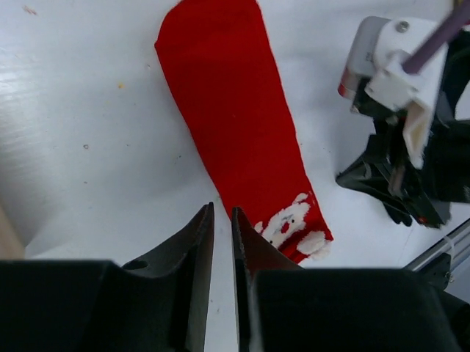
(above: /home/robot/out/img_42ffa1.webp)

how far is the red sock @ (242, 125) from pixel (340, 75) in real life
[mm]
approximately 119 millimetres
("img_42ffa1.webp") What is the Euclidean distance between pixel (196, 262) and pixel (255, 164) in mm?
approximately 159 millimetres
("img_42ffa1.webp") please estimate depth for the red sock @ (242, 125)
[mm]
approximately 226 millimetres
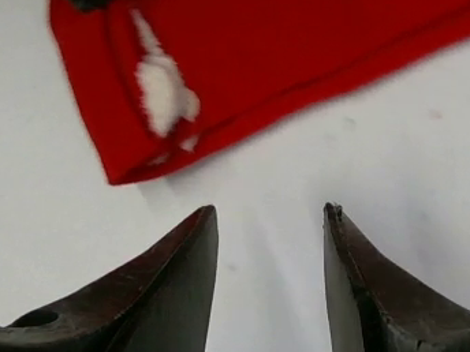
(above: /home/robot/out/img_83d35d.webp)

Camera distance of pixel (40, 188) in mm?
approximately 237 millimetres
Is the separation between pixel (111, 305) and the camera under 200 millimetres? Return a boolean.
true
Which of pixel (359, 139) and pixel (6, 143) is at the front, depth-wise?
pixel (359, 139)
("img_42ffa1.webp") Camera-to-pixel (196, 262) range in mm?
approximately 86 millimetres
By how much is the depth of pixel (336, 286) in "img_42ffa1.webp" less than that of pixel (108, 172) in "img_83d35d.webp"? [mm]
157 millimetres
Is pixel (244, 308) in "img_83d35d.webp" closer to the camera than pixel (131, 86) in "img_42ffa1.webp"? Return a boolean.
false
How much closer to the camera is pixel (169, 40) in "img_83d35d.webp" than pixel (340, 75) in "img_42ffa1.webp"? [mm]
73 millimetres
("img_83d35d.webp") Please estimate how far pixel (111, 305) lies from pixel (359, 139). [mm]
approximately 137 millimetres
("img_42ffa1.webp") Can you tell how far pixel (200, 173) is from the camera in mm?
approximately 222 millimetres
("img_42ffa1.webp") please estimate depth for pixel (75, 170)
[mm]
approximately 178 millimetres
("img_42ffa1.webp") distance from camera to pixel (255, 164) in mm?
approximately 238 millimetres
